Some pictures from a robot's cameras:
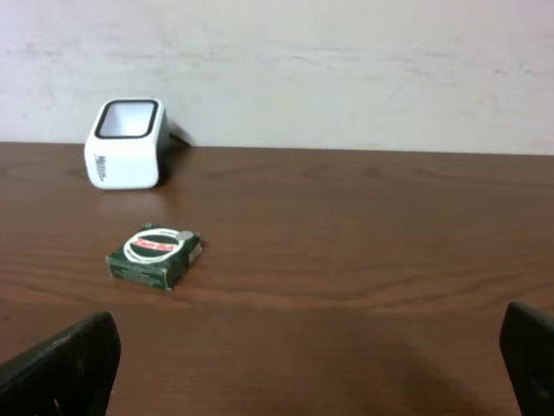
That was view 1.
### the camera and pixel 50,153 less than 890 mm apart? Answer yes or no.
yes

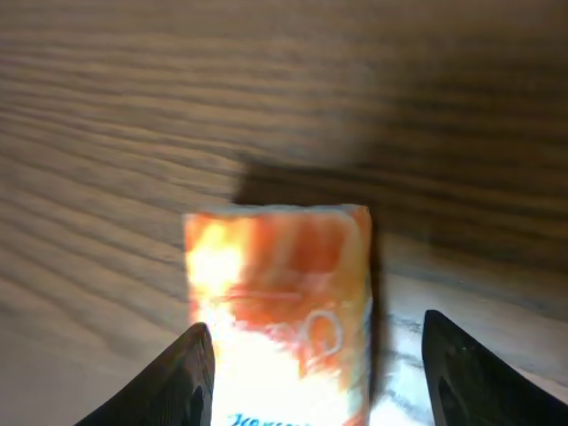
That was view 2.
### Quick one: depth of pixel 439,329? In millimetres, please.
about 83 mm

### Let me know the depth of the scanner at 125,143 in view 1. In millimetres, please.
about 477 mm

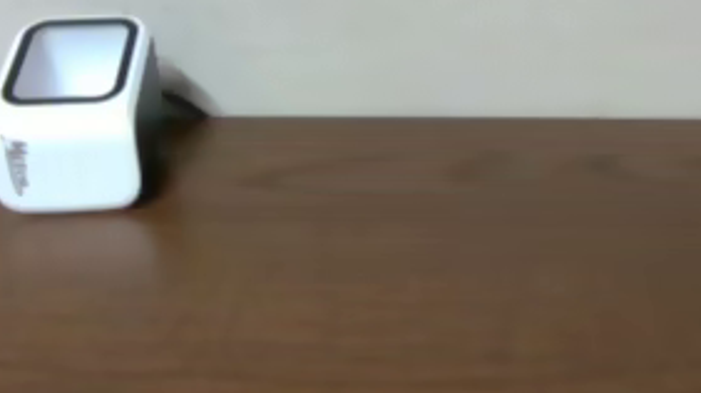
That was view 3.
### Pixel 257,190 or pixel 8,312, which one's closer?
pixel 8,312

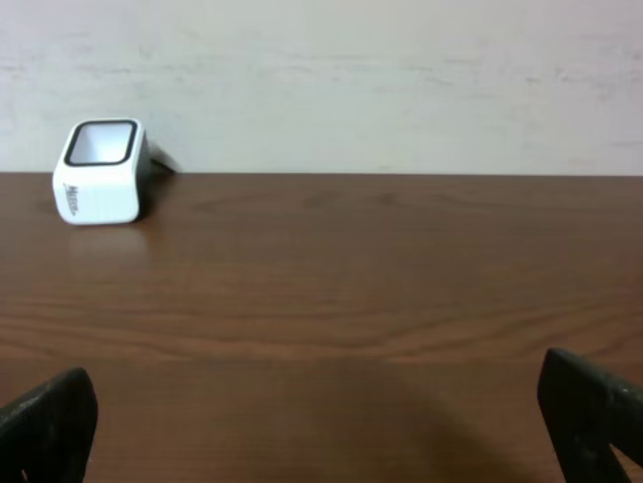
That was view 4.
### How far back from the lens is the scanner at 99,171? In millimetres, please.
about 455 mm

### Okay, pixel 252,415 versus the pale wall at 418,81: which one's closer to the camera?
pixel 252,415

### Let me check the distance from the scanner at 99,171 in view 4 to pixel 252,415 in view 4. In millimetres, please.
about 322 mm

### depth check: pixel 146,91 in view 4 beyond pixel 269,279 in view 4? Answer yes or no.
yes

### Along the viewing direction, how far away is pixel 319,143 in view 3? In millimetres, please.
about 585 mm

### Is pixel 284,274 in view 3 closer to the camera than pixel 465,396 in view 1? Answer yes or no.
no

